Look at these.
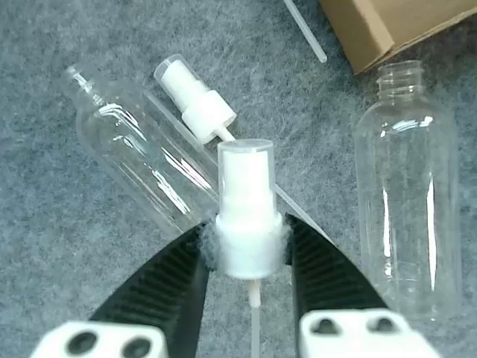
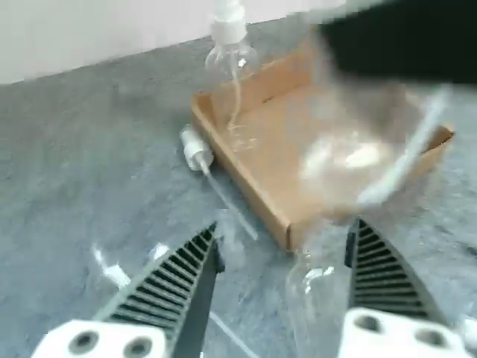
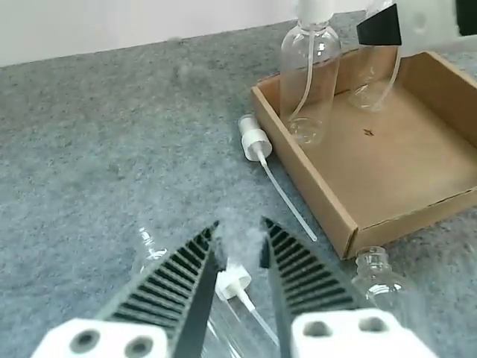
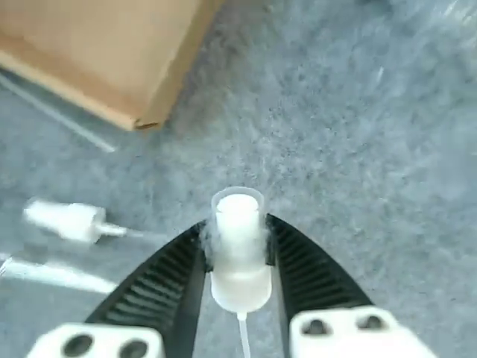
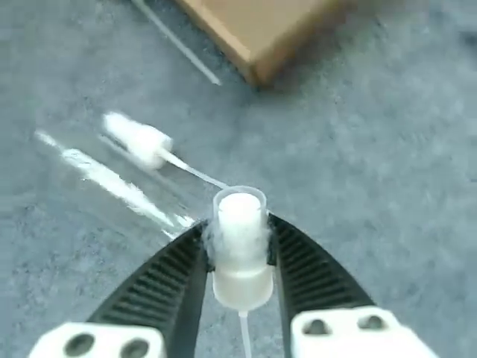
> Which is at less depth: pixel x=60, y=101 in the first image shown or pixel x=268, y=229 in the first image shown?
pixel x=268, y=229 in the first image shown
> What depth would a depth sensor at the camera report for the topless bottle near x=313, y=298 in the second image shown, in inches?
9.0
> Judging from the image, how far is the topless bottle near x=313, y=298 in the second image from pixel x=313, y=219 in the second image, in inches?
2.1
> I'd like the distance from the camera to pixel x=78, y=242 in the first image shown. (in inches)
7.6
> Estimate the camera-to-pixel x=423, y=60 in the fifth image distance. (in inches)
8.0
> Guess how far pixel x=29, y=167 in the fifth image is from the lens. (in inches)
9.2
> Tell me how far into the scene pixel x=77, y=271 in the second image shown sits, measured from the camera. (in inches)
10.0
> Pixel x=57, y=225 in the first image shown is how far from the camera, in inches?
7.6
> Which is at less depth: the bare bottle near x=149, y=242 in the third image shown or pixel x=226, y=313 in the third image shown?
pixel x=226, y=313 in the third image shown
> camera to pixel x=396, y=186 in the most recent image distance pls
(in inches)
8.0
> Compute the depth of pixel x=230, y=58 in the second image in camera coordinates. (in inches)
9.4
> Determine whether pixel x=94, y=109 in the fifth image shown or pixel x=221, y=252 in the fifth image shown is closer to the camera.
pixel x=221, y=252 in the fifth image shown
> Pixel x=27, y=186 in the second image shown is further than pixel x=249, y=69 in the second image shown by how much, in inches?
2.3
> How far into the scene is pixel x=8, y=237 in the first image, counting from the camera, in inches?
7.8
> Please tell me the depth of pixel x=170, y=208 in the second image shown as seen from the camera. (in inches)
11.0
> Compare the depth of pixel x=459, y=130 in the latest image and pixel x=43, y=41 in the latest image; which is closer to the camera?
pixel x=459, y=130 in the latest image
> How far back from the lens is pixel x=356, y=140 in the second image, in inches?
11.8
